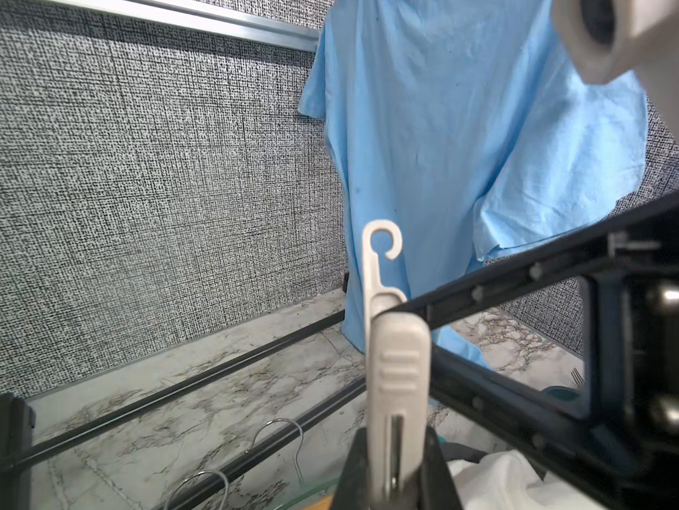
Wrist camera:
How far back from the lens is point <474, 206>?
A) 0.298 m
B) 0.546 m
A
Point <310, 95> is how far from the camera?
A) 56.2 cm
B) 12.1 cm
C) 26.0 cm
A
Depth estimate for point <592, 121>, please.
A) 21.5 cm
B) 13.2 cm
A
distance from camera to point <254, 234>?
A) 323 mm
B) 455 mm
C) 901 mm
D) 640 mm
D
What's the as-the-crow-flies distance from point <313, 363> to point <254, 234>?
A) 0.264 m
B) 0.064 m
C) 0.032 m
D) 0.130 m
A
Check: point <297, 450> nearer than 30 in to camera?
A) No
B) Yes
B
